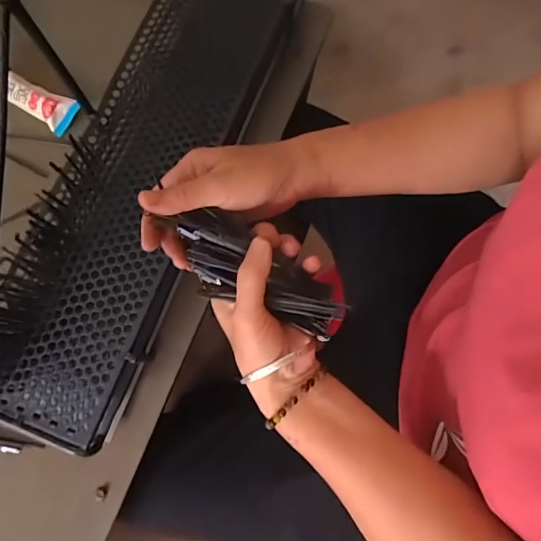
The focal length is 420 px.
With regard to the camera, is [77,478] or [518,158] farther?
[77,478]

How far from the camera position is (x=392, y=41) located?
1.236 metres

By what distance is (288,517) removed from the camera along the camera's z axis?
457 millimetres

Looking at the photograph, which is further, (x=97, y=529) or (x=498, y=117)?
(x=97, y=529)

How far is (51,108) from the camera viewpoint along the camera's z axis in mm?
502

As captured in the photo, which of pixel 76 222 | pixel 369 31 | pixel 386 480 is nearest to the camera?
pixel 386 480

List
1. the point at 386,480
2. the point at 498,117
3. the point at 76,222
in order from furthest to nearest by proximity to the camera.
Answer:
the point at 76,222 → the point at 498,117 → the point at 386,480

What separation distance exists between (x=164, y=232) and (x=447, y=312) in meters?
0.246

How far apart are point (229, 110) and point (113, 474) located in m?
0.409

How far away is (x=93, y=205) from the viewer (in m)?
0.417

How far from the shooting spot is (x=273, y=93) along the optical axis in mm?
615

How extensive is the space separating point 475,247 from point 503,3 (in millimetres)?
1204

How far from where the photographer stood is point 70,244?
40.8 centimetres

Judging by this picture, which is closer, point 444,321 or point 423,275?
point 444,321

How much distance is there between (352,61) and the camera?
3.948 feet

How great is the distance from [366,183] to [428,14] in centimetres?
118.2

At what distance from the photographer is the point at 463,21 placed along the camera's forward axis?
1.210 meters

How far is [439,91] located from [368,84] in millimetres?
204

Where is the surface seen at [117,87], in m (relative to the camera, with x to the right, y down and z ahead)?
(-0.167, -0.201, 0.446)

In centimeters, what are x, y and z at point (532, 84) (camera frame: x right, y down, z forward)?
(21.6, -15.5, 35.8)

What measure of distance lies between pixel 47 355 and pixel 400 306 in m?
0.431

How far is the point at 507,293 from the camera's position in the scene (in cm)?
28.0

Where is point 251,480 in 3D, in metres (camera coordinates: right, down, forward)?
(-0.022, 0.227, 0.475)
